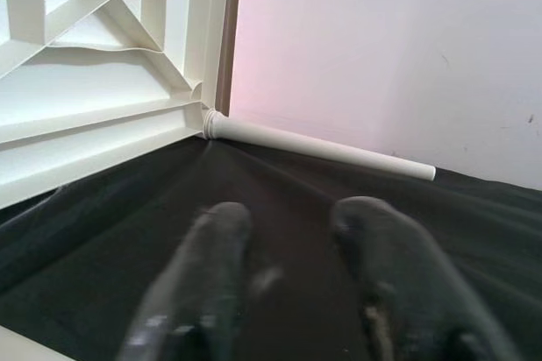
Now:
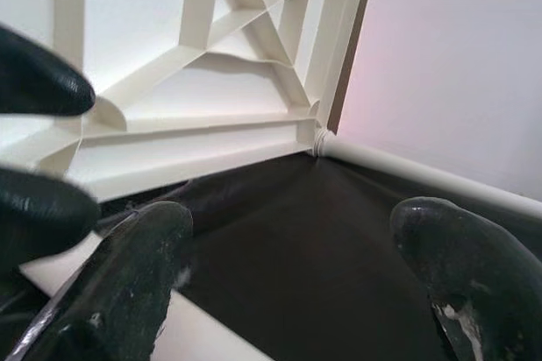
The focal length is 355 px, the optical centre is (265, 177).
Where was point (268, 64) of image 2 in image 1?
[134, 51]
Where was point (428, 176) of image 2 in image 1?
[314, 145]
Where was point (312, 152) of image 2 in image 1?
[203, 135]
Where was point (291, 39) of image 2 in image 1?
[158, 21]
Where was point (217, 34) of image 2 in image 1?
[58, 25]
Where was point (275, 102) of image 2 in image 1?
[153, 90]
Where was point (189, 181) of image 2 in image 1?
[60, 189]
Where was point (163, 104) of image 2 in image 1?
[3, 110]
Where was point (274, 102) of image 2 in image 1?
[151, 89]
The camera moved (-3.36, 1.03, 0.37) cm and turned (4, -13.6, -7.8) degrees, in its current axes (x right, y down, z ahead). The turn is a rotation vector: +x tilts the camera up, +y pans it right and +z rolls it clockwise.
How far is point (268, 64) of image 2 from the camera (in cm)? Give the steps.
In image 1: (134, 51)
Lens distortion: small
Without the rotation = (134, 51) rotated by (-4, 13.6, 7.8) degrees = (240, 74)
Parallax in x = 240 - 268 = -28 px
Pixels from centre = 240 - 265 = -25 px
Depth = (focal length * move right - pixels from centre * move ahead) / parallax = (355 * (-3.36) - (-25) * 0.37) / (-28) = (-1192.8 - (-9.25)) / (-28) = -1183.55 / (-28) = 42.3 cm
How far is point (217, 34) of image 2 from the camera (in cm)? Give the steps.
In image 1: (58, 25)
Lens distortion: small
Without the rotation = (58, 25) rotated by (-4, 13.6, 7.8) degrees = (180, 48)
Parallax in x = 180 - 217 = -37 px
Pixels from centre = 180 - 265 = -85 px
Depth = (focal length * move right - pixels from centre * move ahead) / parallax = (355 * (-3.36) - (-85) * 0.37) / (-37) = (-1192.8 - (-31.45)) / (-37) = -1161.35 / (-37) = 31.4 cm
